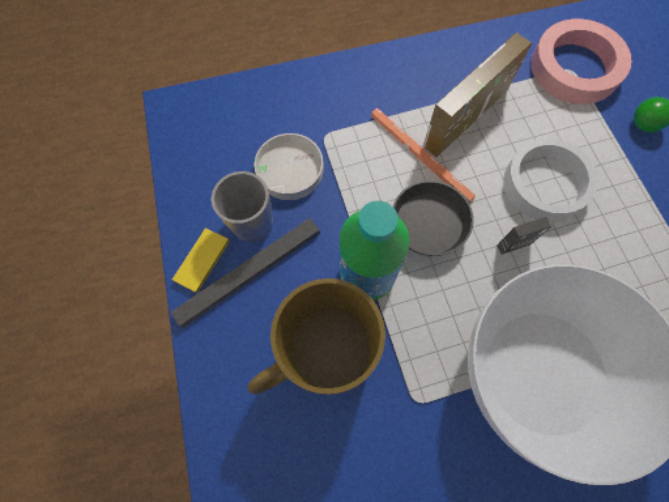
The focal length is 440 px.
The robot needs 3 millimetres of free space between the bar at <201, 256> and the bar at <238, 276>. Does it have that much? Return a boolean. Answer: True
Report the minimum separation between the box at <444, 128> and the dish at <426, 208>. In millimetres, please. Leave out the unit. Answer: 44
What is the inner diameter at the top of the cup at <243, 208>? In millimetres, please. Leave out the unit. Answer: 51
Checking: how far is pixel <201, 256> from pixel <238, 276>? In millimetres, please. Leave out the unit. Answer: 49
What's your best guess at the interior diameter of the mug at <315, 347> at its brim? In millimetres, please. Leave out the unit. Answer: 86
